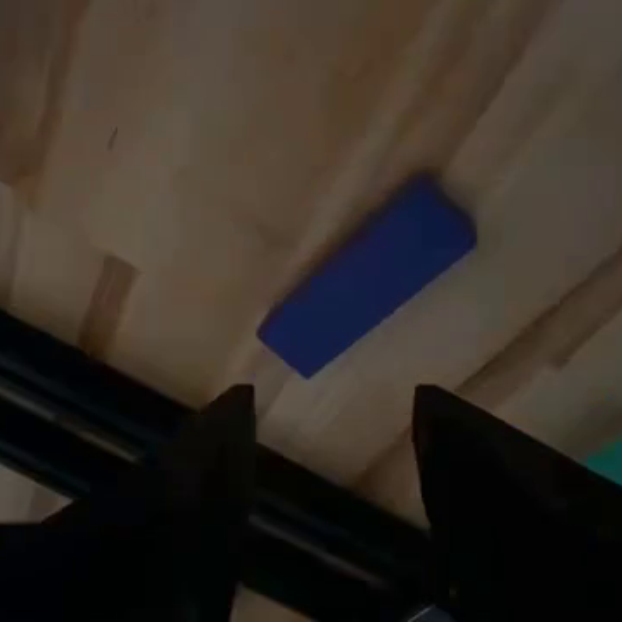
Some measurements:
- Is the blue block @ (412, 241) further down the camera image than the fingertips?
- No.
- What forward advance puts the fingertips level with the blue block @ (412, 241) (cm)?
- About 5.8 cm along the axis.
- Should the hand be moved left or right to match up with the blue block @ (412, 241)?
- It's right for the blue block @ (412, 241).
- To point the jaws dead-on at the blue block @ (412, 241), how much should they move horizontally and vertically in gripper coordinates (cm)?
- Go 2.5 cm right and 2.2 cm up.
